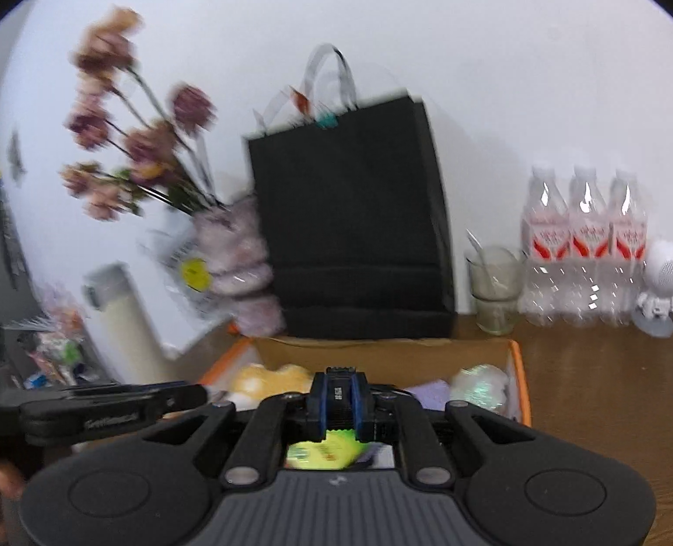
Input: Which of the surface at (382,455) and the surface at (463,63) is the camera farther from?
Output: the surface at (463,63)
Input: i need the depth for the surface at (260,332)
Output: 553 mm
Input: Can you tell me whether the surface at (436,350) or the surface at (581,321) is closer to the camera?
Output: the surface at (436,350)
